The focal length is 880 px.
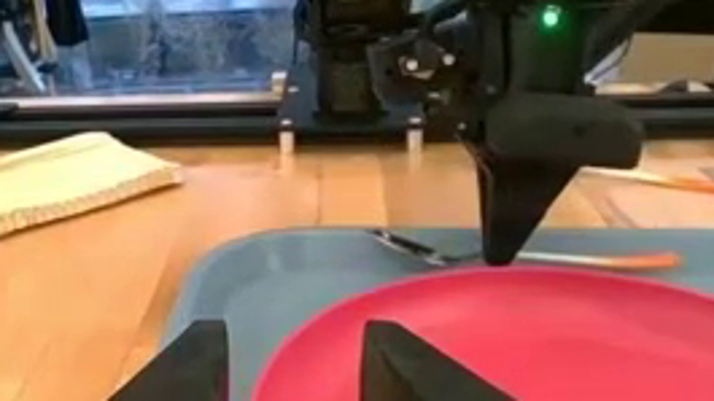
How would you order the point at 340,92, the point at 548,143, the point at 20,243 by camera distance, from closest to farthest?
the point at 548,143
the point at 20,243
the point at 340,92

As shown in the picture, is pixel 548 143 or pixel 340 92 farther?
pixel 340 92

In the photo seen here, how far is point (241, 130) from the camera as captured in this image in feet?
2.722

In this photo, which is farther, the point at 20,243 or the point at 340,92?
the point at 340,92

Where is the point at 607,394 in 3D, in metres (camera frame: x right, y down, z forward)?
(0.110, 0.088, 0.417)

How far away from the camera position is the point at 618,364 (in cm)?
43.3

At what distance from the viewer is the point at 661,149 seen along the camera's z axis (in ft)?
2.729

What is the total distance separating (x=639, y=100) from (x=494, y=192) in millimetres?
510

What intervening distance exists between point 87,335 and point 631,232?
13.36 inches

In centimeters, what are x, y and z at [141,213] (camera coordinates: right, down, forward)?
(-17.2, 1.1, 67.6)

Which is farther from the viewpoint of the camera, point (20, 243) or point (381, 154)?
point (381, 154)

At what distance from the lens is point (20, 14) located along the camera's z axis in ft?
7.879

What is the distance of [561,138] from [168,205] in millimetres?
377

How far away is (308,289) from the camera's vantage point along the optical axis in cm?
53.8

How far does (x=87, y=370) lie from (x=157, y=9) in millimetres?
2938

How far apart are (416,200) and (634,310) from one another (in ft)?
0.919

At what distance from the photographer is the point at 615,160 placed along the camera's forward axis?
1.364 feet

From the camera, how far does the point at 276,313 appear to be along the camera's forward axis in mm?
512

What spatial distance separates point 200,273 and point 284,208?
19.6 cm

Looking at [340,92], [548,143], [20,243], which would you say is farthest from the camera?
[340,92]

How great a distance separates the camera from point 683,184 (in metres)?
0.747

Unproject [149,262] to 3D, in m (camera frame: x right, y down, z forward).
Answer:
(-0.146, 0.043, 0.596)

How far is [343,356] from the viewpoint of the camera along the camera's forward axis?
0.400 metres
